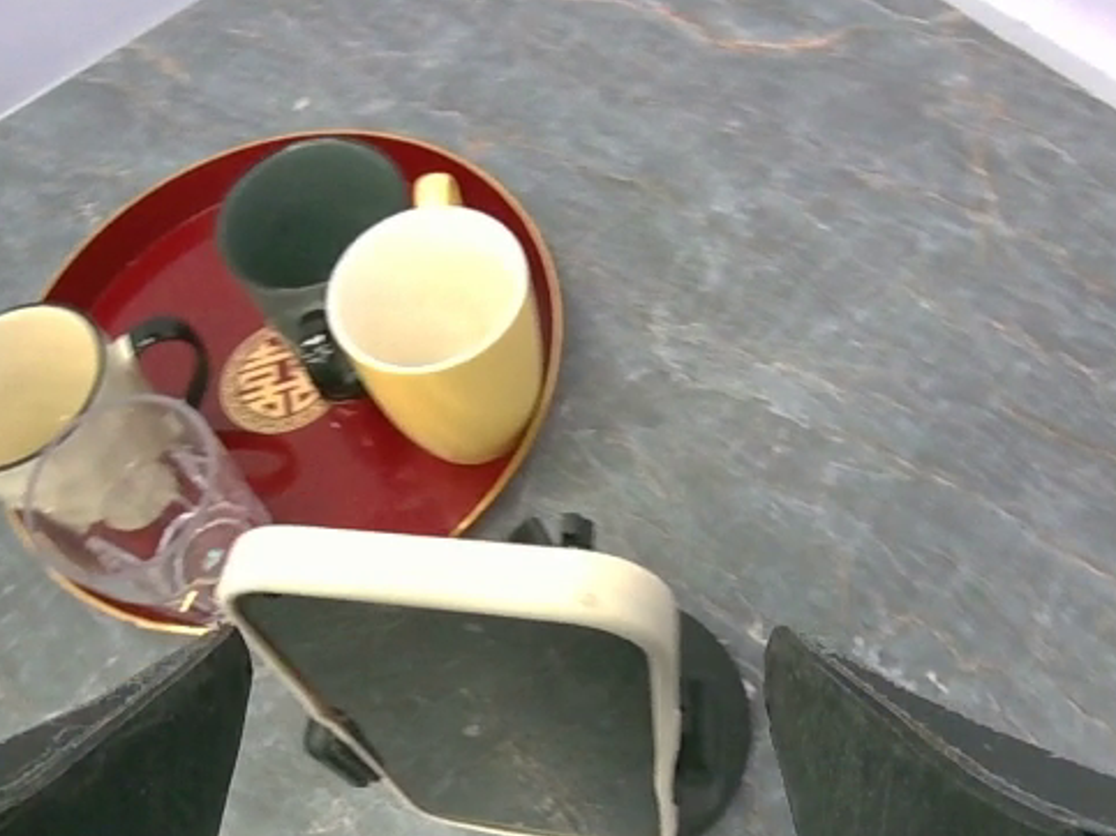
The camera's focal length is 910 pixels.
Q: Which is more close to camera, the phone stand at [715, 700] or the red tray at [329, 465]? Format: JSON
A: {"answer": "phone stand"}
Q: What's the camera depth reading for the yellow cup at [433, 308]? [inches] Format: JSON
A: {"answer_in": 14.5}
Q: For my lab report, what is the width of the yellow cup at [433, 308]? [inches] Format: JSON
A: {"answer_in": 4.1}
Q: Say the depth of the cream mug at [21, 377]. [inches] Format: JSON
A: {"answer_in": 16.6}
